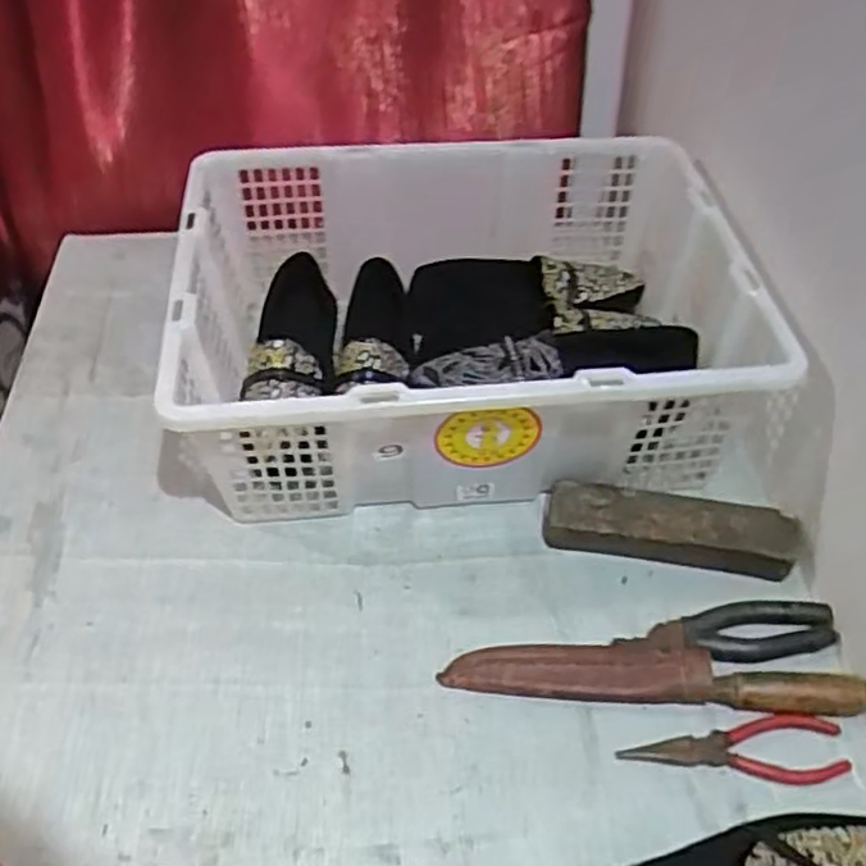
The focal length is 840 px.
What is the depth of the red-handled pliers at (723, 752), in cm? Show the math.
Opposite edges: (619, 759), (848, 759)
True size across the view ~ 16.0 cm
Apparent size = 848 - 619 = 229 px
Distance = focal length * true size / apparent size = 840 * 16.0 / 229 = 58.7 cm
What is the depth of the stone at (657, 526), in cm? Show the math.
Opposite edges: (545, 510), (802, 549)
True size across the view ~ 21.6 cm
Apparent size = sqrt((802 - 545)**2 + (549 - 510)**2) = 260 px
Distance = focal length * true size / apparent size = 840 * 21.6 / 260 = 69.8 cm
